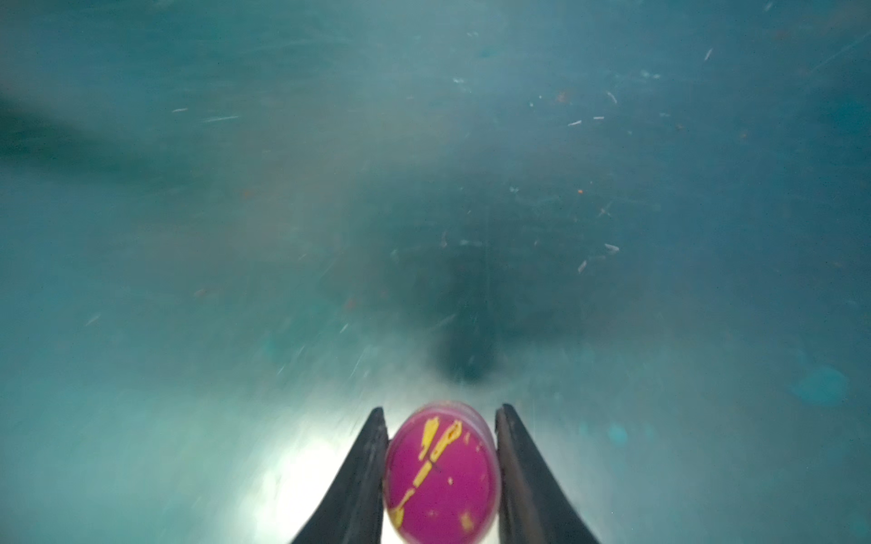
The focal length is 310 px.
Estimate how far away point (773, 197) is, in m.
0.135
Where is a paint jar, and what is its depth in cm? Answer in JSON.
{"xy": [442, 478], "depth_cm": 7.6}
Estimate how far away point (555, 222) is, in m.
0.144
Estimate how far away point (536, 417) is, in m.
0.140
